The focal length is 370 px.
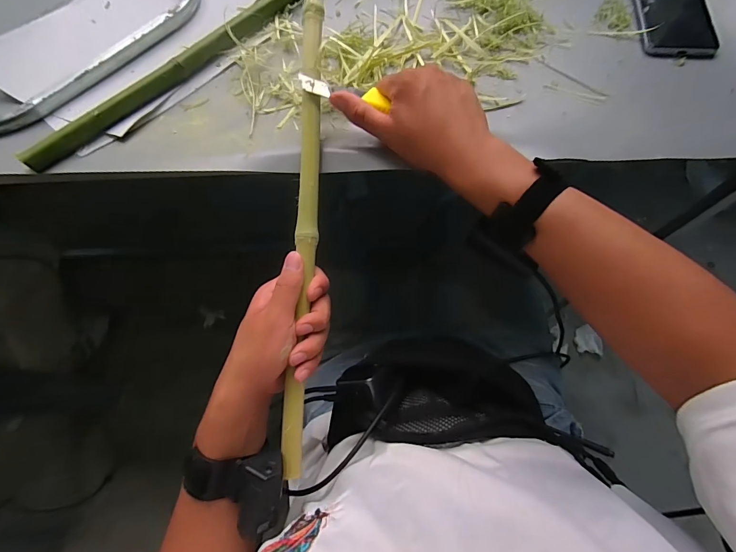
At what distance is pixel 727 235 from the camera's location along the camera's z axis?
3.902ft

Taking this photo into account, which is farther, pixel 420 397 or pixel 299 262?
pixel 420 397

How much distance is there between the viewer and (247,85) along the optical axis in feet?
1.36

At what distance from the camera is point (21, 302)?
810mm

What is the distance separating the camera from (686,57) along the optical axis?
1.269ft

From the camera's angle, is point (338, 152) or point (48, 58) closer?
point (338, 152)

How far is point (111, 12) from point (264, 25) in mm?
221

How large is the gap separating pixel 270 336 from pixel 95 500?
1066 millimetres

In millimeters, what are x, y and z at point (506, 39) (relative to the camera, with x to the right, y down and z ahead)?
(162, -275, 417)

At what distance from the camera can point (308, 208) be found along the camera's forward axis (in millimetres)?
351

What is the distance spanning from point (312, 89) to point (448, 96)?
13.2 cm

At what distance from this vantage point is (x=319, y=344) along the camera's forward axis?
1.124 ft

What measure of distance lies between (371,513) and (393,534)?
27 mm

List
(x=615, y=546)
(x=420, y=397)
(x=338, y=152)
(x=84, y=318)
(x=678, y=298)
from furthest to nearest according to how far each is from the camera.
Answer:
1. (x=84, y=318)
2. (x=420, y=397)
3. (x=338, y=152)
4. (x=678, y=298)
5. (x=615, y=546)

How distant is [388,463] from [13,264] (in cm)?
88.5

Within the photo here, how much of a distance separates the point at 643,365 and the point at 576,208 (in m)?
0.12

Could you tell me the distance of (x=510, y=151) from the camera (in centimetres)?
29.5

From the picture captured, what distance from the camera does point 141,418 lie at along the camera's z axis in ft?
3.61

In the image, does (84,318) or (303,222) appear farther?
(84,318)

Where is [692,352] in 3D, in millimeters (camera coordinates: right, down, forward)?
(196, 46, 222)

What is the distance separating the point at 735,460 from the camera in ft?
0.65

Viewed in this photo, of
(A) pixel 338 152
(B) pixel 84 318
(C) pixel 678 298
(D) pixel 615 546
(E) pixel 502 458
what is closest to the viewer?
(D) pixel 615 546

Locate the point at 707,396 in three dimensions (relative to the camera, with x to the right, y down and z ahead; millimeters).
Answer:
(199, 70, 216)
